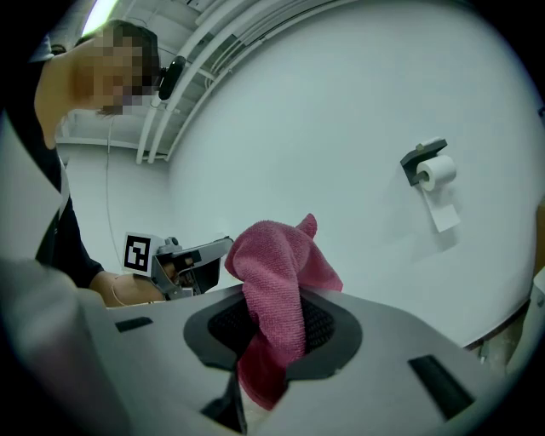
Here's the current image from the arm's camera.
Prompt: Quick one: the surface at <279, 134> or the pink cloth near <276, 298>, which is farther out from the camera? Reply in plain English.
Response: Seen from the camera, of the pink cloth near <276, 298> and the surface at <279, 134> the further one is the surface at <279, 134>.

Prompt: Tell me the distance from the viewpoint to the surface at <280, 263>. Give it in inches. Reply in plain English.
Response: Seen from the camera, the surface at <280, 263> lies at a depth of 3.3 in.

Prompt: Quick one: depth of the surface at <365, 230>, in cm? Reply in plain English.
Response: The camera sees the surface at <365, 230> at a depth of 41.9 cm.

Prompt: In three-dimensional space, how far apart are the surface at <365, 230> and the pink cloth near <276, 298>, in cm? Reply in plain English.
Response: A straight line from the surface at <365, 230> to the pink cloth near <276, 298> would be 48.5 cm long.

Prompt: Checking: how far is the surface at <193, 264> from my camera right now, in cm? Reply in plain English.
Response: The camera sees the surface at <193, 264> at a depth of 18.0 cm.

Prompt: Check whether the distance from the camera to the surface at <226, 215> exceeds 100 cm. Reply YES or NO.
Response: NO

